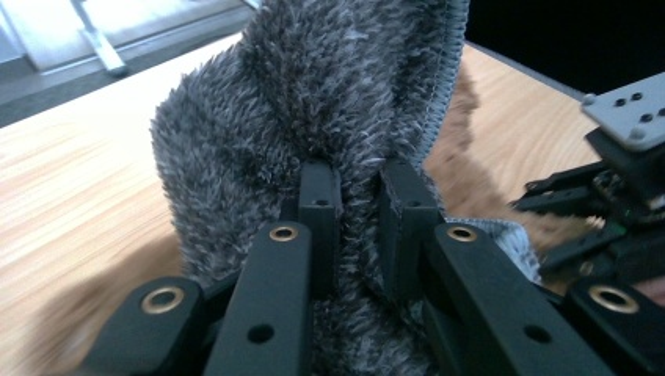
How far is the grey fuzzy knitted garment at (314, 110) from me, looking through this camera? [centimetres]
10.2 centimetres
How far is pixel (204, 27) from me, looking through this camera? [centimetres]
164.7 centimetres
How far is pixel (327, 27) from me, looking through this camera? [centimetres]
9.7 centimetres
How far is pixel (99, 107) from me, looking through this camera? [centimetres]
36.4 centimetres
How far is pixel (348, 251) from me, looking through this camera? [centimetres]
10.3 centimetres
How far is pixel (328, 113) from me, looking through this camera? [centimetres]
10.1 centimetres
